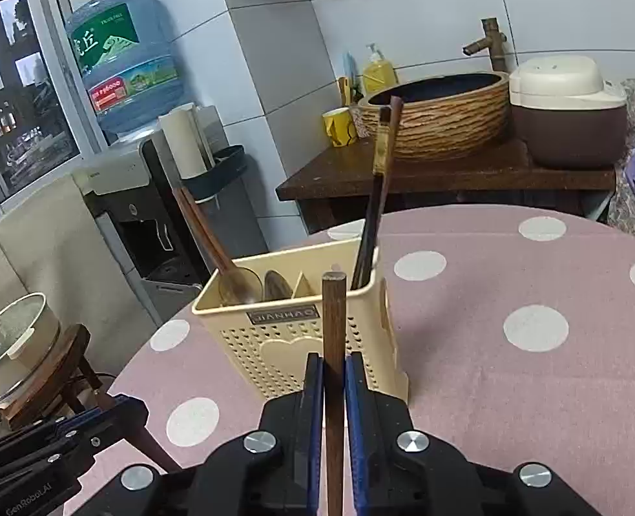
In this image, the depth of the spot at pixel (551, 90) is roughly 537 millimetres.
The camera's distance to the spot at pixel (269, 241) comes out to 1225 millimetres.
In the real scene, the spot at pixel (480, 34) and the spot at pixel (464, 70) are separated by 123 millimetres, point to point.
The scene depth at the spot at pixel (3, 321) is 642 millimetres.
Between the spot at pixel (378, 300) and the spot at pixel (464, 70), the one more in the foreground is the spot at pixel (378, 300).
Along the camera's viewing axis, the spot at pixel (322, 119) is 1161 millimetres out.
